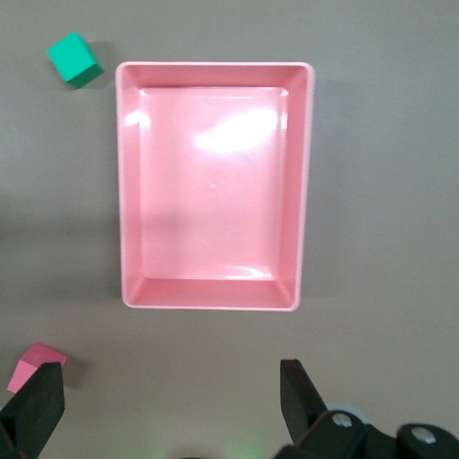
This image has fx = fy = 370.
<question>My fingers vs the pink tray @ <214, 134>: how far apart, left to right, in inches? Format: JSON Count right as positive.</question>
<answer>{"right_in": 1.7}</answer>
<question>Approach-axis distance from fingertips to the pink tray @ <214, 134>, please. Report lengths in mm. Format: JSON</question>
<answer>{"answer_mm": 415}</answer>
